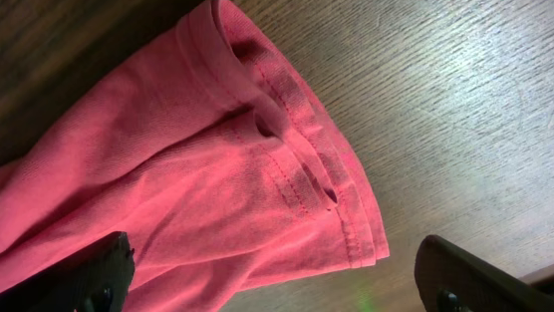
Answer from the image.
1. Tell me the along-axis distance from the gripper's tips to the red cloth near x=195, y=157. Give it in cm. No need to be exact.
Something like 5 centimeters.
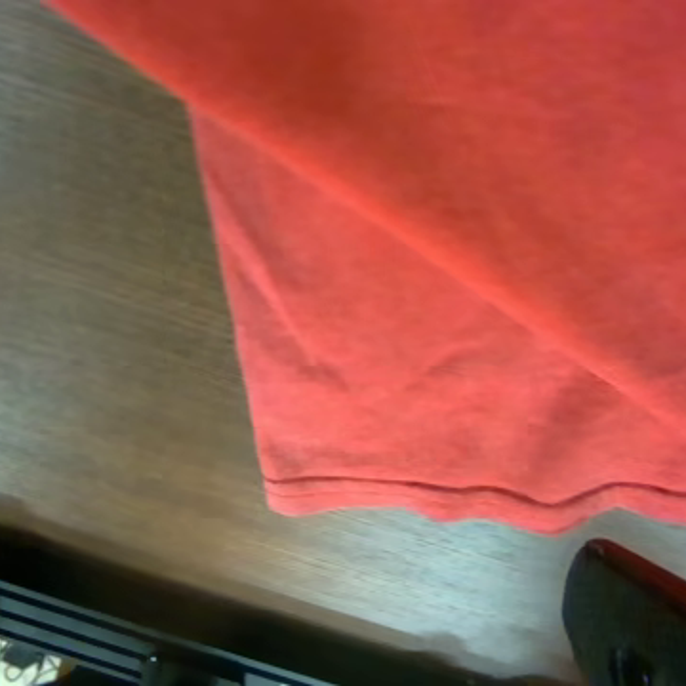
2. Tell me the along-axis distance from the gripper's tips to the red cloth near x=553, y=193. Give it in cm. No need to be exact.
Something like 7 centimeters.
